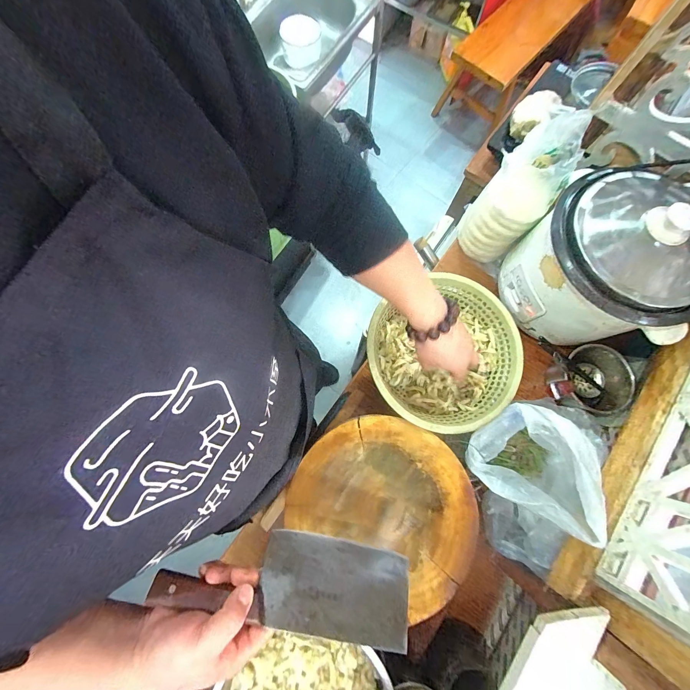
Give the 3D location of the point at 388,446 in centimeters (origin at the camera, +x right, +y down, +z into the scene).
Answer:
(7.1, 16.7, 50.0)

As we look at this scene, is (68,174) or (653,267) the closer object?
(68,174)

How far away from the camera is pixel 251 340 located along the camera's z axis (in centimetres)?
22.7

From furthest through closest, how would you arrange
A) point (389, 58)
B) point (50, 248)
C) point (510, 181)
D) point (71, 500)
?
1. point (389, 58)
2. point (510, 181)
3. point (71, 500)
4. point (50, 248)

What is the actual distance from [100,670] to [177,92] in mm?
460

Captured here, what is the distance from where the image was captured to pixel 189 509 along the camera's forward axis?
0.755ft

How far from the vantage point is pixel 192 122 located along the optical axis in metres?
0.158

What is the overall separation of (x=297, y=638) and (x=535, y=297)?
26.65 inches

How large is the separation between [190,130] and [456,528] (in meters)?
0.572

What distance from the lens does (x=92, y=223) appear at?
13.1 cm

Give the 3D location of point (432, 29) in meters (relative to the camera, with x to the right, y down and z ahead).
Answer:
(0.496, -1.783, 1.715)

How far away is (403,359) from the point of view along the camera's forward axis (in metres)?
0.590

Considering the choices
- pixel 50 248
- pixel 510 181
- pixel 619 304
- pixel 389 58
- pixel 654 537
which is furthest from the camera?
pixel 389 58

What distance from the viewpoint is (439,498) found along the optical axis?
1.584 ft

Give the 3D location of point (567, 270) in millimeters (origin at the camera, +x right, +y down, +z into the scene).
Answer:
(359, -120, 490)

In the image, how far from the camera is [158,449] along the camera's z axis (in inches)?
7.71

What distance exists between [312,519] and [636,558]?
0.436 metres

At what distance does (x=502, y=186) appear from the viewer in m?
0.545

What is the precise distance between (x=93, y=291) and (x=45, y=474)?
9.6 centimetres

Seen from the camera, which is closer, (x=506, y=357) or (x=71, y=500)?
(x=71, y=500)

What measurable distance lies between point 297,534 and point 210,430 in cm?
24.0

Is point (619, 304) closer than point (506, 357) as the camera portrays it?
Yes

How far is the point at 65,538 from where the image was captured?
166 millimetres
